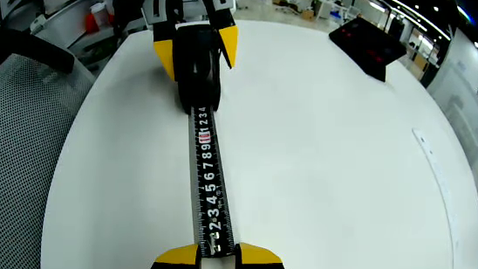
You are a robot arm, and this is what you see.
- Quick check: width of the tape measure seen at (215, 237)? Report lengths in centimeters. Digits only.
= 2.4
